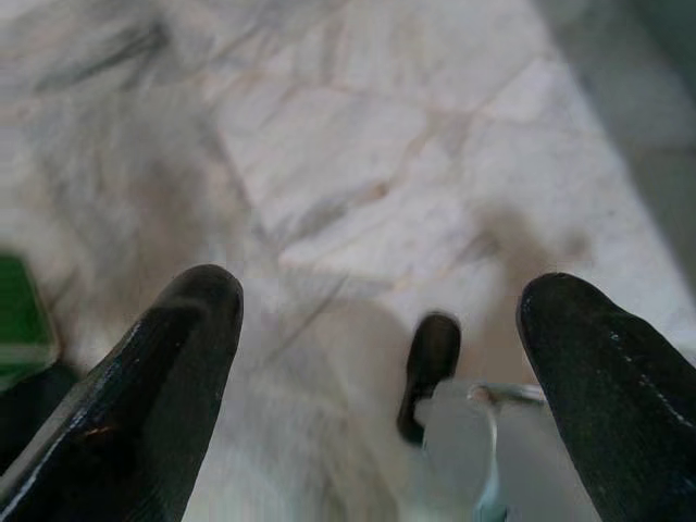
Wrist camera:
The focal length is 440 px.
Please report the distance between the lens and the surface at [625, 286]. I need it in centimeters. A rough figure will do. ~68 centimeters.
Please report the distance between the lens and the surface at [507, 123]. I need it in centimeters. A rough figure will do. ~72 centimeters.
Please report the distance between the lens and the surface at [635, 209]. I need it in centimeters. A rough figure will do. ~70 centimeters.
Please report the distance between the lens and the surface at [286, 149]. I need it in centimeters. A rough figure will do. ~73 centimeters.
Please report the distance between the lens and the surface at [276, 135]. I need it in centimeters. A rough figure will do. ~73 centimeters.
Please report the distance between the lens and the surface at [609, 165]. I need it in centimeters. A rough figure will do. ~71 centimeters.
